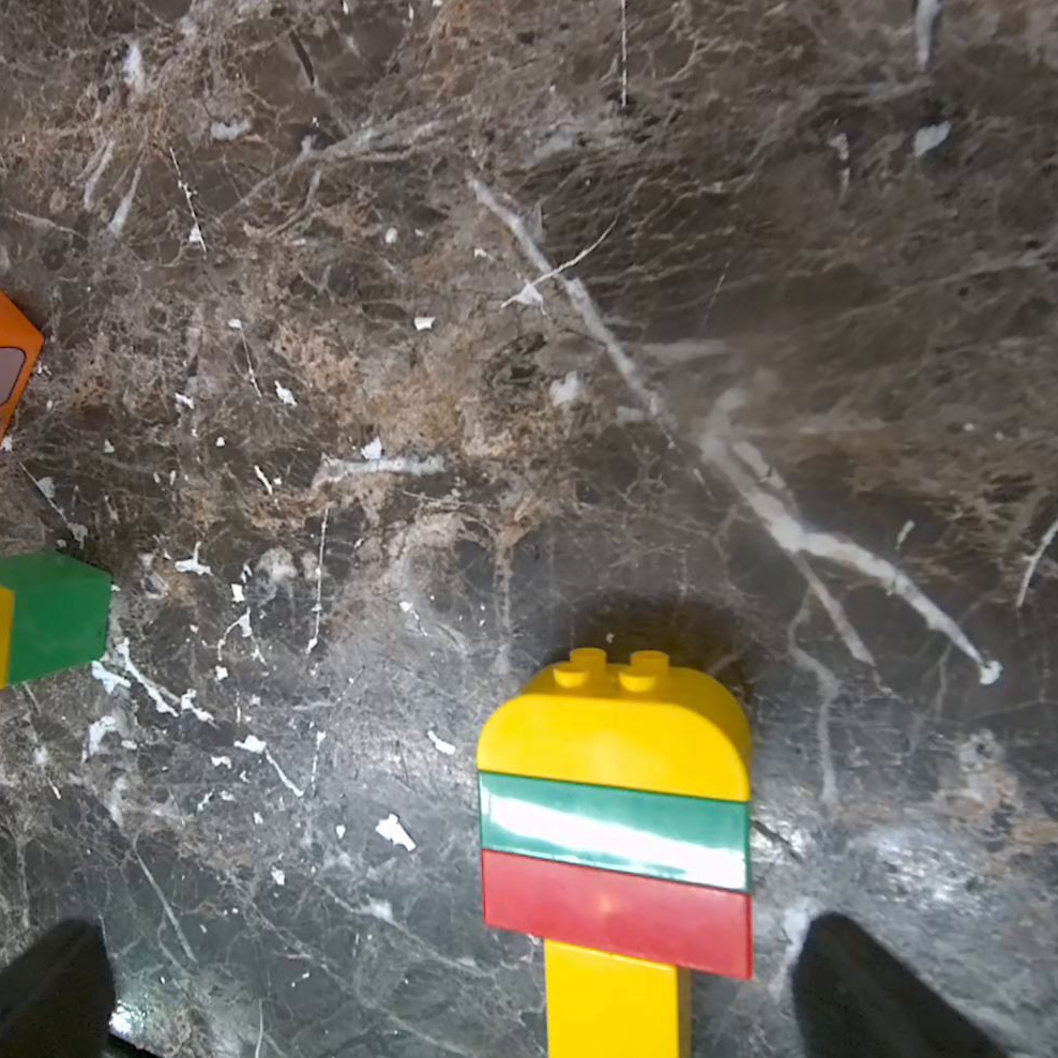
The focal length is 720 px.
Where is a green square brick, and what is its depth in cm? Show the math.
Position in the image: (60, 588)
Edge pixels: (32, 554), (65, 669)
Size in pixels = √((65 - 32)² + (669 - 554)²) = 120 px
Physical size ≈ 4.0 cm
Distance = focal length × physical size / size in pixels = 720 × 4.0 / 120 = 24.0 cm
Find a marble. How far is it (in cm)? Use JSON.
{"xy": [837, 302], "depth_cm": 16.7}
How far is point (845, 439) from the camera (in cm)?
16.9
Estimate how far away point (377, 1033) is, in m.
0.241
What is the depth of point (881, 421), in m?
0.166
